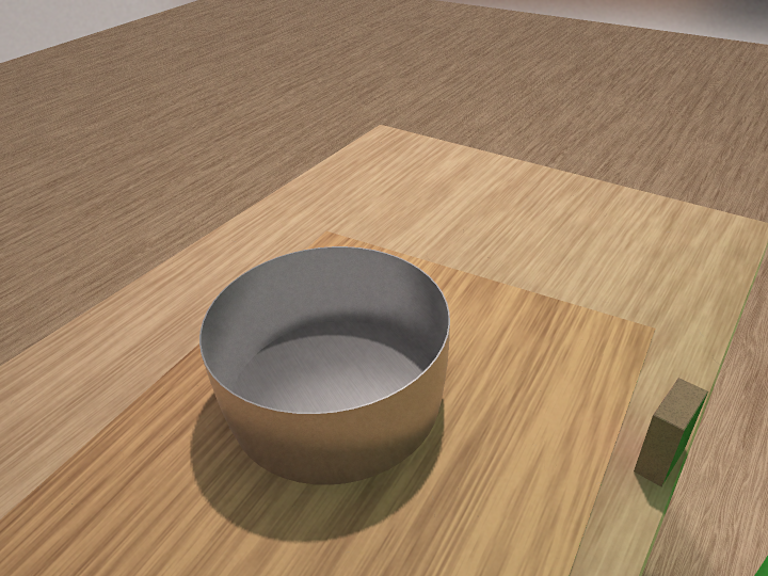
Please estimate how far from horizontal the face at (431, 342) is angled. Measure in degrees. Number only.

84

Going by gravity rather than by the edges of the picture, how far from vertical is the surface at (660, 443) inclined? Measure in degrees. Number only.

0

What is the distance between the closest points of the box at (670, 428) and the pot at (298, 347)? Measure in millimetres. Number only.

175

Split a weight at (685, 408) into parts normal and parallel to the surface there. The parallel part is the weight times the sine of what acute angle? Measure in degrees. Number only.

0

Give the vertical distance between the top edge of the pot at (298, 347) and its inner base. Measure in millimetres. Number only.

99

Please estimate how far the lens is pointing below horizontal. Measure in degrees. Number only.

38

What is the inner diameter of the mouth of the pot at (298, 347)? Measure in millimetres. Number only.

224

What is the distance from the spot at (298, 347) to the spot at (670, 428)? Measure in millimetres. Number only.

376

